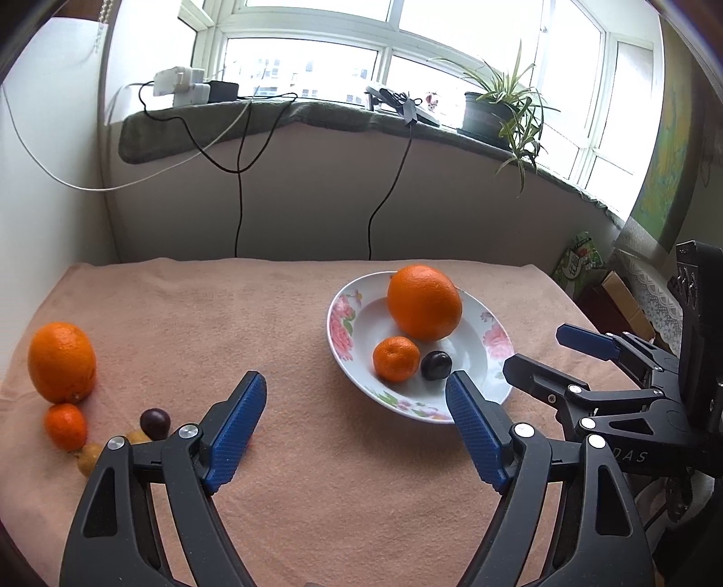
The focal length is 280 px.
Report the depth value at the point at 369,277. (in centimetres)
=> roughly 28.4 centimetres
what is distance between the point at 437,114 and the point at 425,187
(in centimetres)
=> roughly 82.9 centimetres
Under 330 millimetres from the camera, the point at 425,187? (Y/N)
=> N
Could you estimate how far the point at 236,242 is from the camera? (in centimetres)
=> roughly 43.6 centimetres
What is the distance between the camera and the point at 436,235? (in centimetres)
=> roughly 54.1 centimetres
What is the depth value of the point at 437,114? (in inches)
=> roughly 38.5 inches
